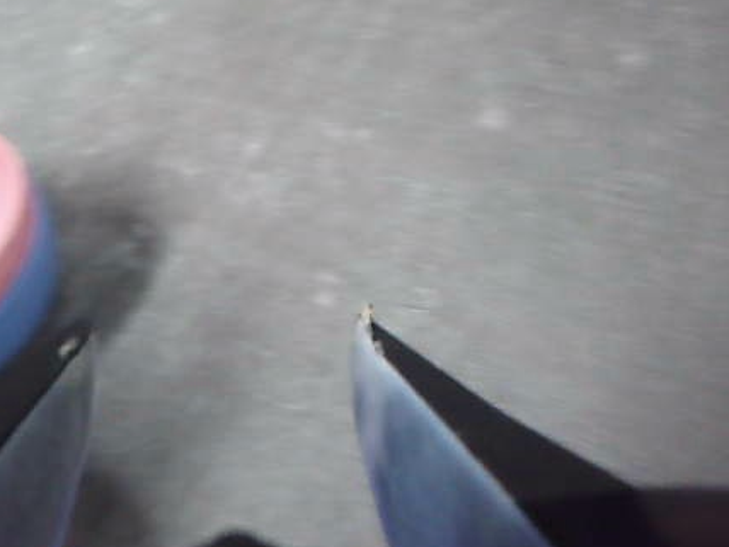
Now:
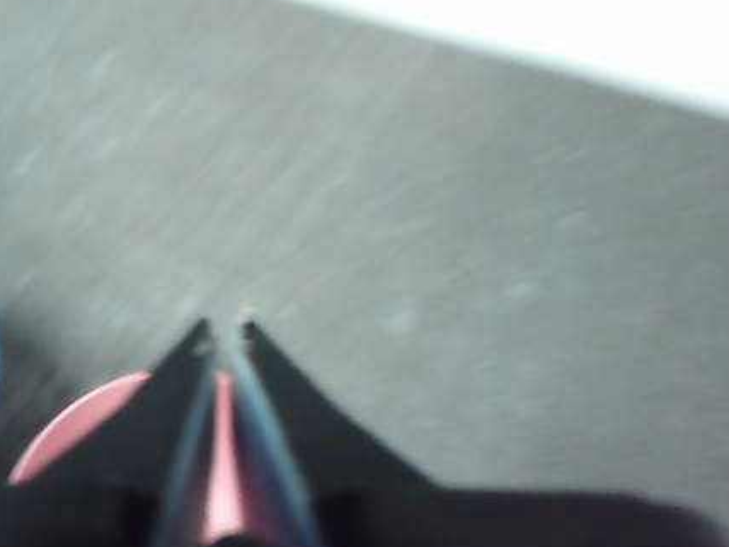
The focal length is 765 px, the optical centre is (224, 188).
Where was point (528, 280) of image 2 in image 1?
[643, 44]
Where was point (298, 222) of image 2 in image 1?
[367, 41]
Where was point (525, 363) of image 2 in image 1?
[644, 132]
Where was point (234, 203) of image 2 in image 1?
[296, 38]
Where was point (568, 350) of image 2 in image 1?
[696, 108]
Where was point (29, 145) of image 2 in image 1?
[87, 29]
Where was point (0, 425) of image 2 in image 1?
[83, 285]
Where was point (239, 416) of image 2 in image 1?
on the gripper
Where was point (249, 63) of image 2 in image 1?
out of view
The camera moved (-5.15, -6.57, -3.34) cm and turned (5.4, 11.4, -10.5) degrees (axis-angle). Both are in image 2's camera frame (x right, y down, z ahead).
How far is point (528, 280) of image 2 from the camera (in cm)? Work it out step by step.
Same point in image 1: (643, 44)
Lens distortion: small
Without the rotation = (643, 44) rotated by (-5.4, -11.4, 10.5) degrees = (471, 184)
Disparity in y = 184 - 280 = -96 px
Pixels from centre = 184 - 188 = -4 px
Depth = (focal length * move down - pixels from centre * move ahead) / disparity = (765 * (-6.57) - (-4) * (-3.34)) / (-96) = (-5026.05 - 13.36) / (-96) = -5039.41 / (-96) = 52.5 cm
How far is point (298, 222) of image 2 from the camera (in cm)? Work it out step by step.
Same point in image 1: (367, 41)
Lens distortion: small
Without the rotation = (367, 41) rotated by (-5.4, -11.4, 10.5) degrees = (230, 130)
Disparity in y = 130 - 222 = -92 px
Pixels from centre = 130 - 188 = -58 px
Depth = (focal length * move down - pixels from centre * move ahead) / disparity = (765 * (-6.57) - (-58) * (-3.34)) / (-92) = (-5026.05 - 193.72) / (-92) = -5219.77 / (-92) = 56.7 cm
